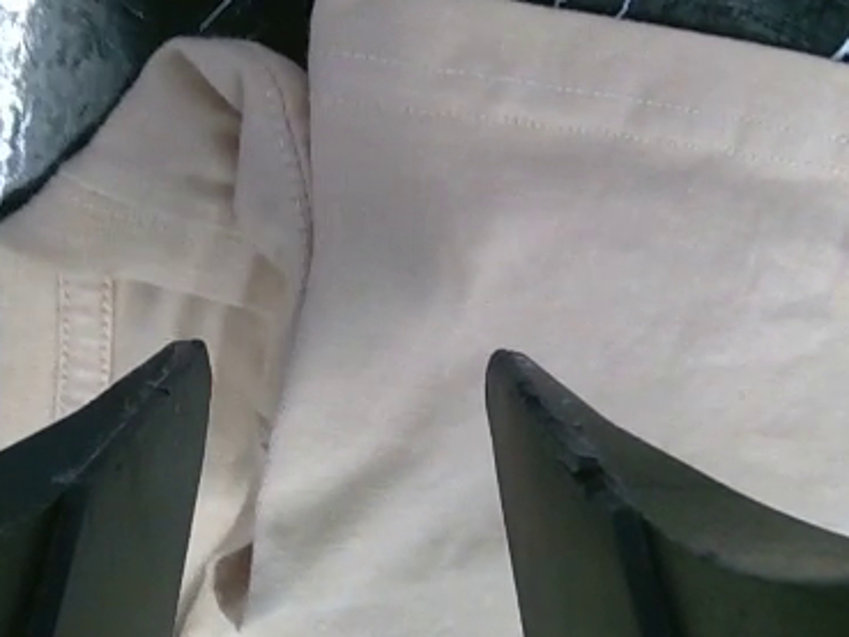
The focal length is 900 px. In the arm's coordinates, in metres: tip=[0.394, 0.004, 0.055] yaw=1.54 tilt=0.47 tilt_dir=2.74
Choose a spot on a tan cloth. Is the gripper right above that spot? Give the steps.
Tan cloth: at (778, 256)
Going straight down, the gripper lands at: (332, 316)
Error right in the picture ≈ 0.104 m
Error up in the picture ≈ -0.003 m
Picture right, in the arm's axes = (cos(yaw), sin(yaw)) = (cos(1.54), sin(1.54)) = (0.031, 1.000)
Picture up, in the arm's axes = (-sin(yaw), cos(yaw)) = (-1.000, 0.031)
Move = error right × picture right + error up × picture up = 0.104 × (0.031, 1.000) + (-0.003) × (-1.000, 0.031) = (0.006, 0.104) m
New position = tip + move = (0.394, 0.004) + (0.006, 0.104) = (0.400, 0.108) m
Length of the move = √(0.006² + 0.104²) = 0.104 m
Lined up (within 0.02 m)? 0.104 ≥ 0.02, so no
